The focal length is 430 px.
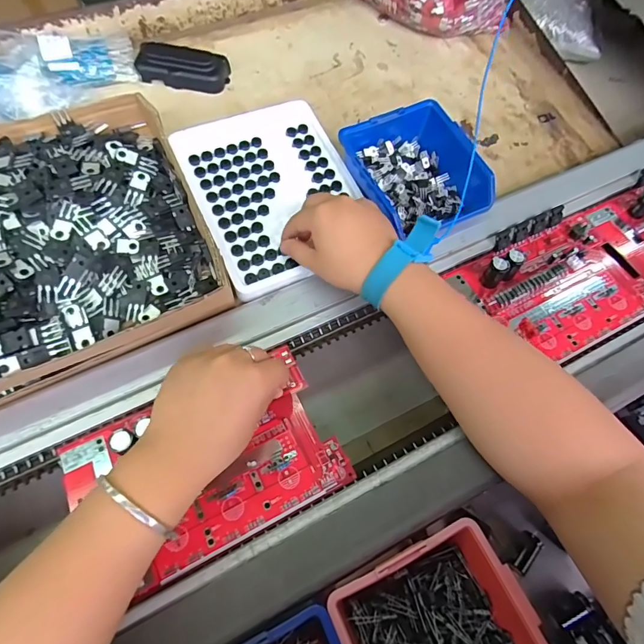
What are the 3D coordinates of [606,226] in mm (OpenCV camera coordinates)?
(310, -103, 462)

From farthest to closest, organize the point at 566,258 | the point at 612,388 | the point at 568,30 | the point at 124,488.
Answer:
the point at 568,30
the point at 566,258
the point at 612,388
the point at 124,488

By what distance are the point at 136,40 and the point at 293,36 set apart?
0.197 meters

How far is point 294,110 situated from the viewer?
1.570ft

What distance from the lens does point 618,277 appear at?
42.7cm

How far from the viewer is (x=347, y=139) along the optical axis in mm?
423

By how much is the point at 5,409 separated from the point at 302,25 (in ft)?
1.874

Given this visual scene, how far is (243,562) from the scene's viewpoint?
0.294 m

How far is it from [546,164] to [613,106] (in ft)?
1.250

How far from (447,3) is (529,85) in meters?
0.149

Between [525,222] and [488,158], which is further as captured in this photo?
[488,158]

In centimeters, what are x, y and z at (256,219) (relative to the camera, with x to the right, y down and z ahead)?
(-6.5, -10.3, 42.8)

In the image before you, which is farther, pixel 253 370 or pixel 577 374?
pixel 577 374

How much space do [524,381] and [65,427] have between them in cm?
34.6

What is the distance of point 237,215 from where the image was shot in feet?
1.395

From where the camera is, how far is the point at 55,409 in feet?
1.105

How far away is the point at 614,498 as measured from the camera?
25.3 centimetres

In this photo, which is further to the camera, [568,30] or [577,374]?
[568,30]

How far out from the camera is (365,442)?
17.63 inches

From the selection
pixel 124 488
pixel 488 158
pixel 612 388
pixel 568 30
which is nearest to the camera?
pixel 124 488

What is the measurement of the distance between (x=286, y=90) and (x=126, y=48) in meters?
0.196

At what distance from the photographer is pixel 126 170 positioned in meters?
0.372

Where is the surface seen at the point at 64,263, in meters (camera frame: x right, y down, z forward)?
(-0.202, -0.045, 0.336)
